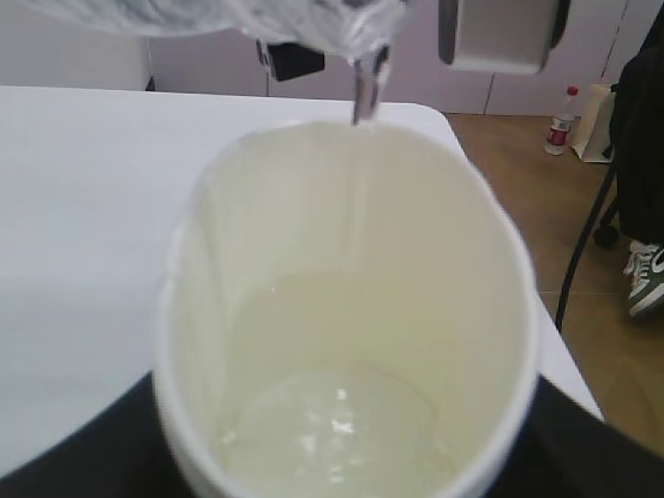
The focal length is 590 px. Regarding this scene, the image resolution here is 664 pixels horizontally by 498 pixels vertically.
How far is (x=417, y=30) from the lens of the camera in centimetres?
208.6

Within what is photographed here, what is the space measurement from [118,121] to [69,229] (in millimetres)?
140

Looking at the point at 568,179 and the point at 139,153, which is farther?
the point at 568,179

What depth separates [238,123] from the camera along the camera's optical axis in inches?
18.22

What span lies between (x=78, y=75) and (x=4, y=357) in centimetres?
119.1

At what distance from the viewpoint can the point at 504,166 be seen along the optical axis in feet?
6.57

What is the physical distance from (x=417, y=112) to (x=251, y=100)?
0.14 m

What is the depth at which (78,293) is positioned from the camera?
0.30 m

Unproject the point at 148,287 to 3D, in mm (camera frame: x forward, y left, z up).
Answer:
(305, 94, -20)

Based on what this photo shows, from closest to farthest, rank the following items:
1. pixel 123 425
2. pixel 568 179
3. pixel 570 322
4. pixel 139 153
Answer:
1. pixel 123 425
2. pixel 139 153
3. pixel 570 322
4. pixel 568 179

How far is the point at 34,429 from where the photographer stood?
236 mm

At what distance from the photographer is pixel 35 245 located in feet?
1.06

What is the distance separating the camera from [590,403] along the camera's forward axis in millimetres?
262

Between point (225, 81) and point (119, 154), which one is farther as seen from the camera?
point (225, 81)

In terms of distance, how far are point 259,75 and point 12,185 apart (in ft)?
5.84

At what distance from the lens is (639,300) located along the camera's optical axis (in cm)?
142.2

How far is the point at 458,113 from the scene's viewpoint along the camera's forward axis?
2.31 m

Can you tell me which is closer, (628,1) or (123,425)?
(123,425)

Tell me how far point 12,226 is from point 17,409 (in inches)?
5.23

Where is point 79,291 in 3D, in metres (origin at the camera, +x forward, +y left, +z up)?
(0.298, 0.126, -0.021)

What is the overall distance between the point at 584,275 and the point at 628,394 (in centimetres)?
39.0

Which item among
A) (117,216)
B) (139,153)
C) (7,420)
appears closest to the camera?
(7,420)

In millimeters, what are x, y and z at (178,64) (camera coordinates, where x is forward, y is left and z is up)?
(2002, 527, 635)
